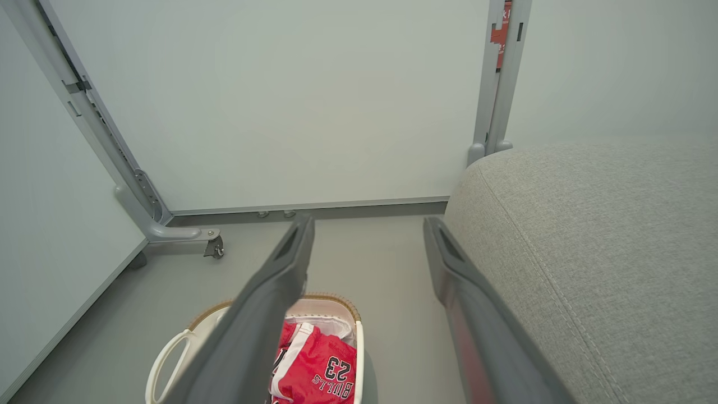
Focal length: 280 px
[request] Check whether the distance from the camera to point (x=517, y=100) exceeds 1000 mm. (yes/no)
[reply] no
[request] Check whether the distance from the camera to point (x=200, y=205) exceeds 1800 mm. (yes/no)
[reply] no
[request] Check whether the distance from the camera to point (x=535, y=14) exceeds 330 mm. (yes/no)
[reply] yes
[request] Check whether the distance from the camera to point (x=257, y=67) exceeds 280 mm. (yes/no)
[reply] yes
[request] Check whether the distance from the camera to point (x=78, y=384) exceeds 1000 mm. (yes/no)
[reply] no
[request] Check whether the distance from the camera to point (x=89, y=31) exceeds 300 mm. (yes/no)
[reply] yes
